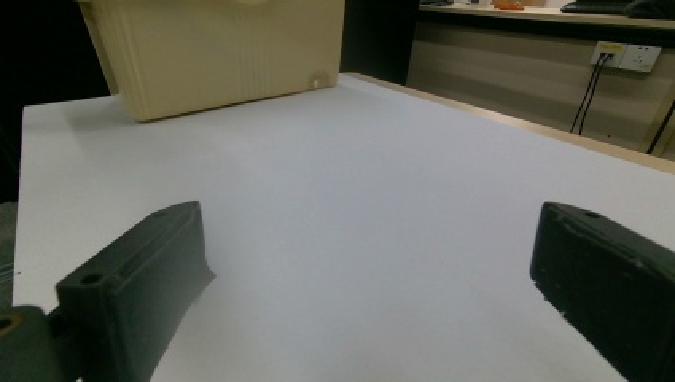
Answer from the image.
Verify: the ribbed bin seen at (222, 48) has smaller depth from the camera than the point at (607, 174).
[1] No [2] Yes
1

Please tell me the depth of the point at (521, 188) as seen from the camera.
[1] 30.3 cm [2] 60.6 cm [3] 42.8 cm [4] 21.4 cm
1

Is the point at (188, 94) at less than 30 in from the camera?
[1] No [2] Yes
2

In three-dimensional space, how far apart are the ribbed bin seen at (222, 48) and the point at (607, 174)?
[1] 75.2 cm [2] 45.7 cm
2

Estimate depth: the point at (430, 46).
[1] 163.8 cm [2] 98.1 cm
1

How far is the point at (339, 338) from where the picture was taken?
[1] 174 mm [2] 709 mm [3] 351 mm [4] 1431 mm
1

